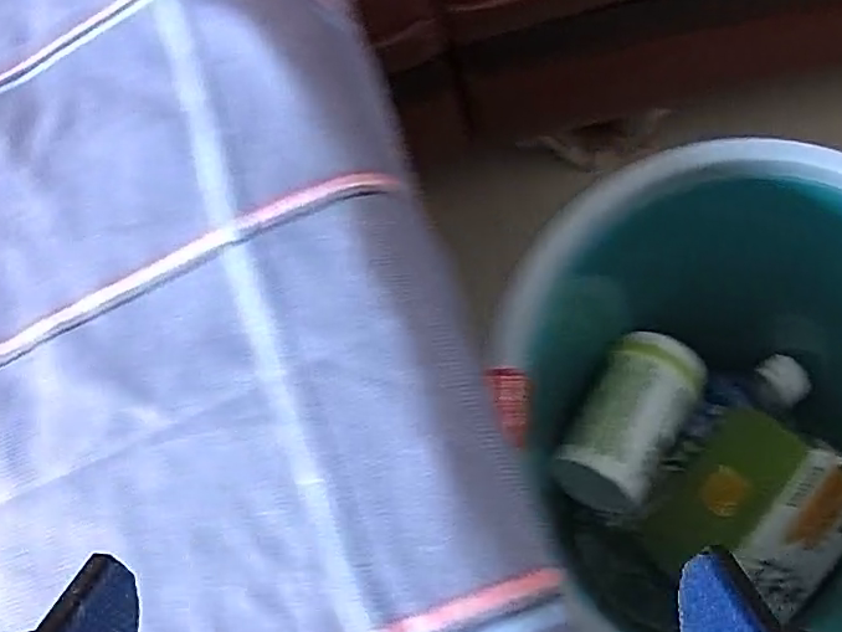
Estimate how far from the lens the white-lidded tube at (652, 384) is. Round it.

around 39 centimetres

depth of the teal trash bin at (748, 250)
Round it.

around 35 centimetres

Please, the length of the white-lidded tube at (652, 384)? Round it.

around 10 centimetres

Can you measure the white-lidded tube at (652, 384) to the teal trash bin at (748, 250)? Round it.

around 9 centimetres

